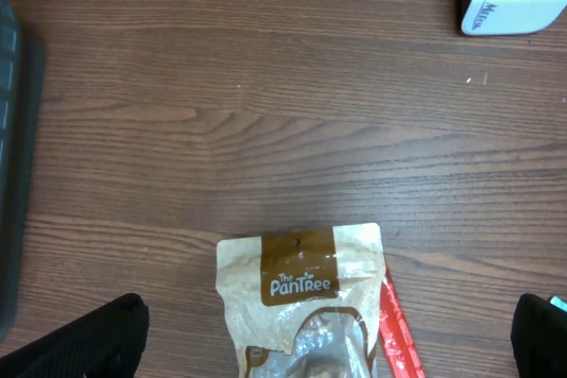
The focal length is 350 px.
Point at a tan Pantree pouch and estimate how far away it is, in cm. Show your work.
Position in the image: (298, 280)
Endpoints: (224, 303), (378, 303)
Span in the image = 378 − 224 = 154 px
Physical span ≈ 14.2 cm
Distance = focal length × physical span ÷ span in the image = 350 × 14.2 ÷ 154 = 32.3 cm
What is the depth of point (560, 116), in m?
0.341
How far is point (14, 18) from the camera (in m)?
0.323
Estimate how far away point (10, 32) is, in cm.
31.4
